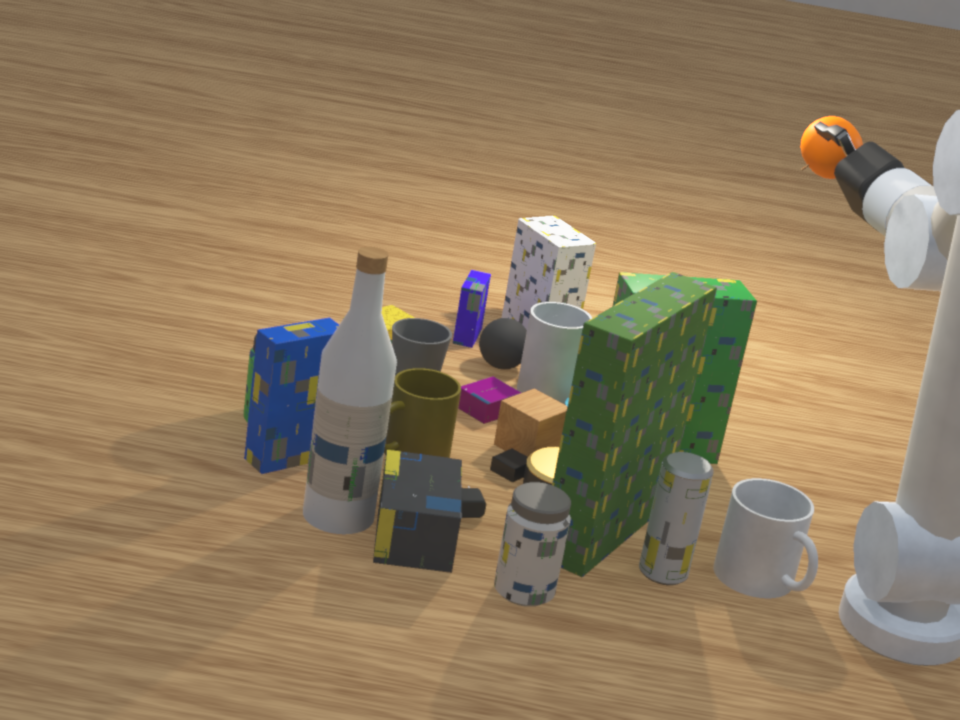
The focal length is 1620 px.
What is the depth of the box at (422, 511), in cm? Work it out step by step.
True span ≈ 8.2 cm
Edge pixels: (379, 506), (460, 516)
Span in the image = √((460 - 379)² + (516 - 506)²) = 82 px
Depth = focal length · true span / span in the image = 1620 · 8.2 / 82 = 162.0 cm
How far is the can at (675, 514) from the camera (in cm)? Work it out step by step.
True span ≈ 14.0 cm
Edge pixels: (659, 583), (691, 453)
Span in the image = √((691 - 659)² + (583 - 453)²) = 134 px
Depth = focal length · true span / span in the image = 1620 · 14.0 / 134 = 169.3 cm
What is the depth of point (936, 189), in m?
1.55
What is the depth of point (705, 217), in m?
2.77
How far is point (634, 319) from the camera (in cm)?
160.6
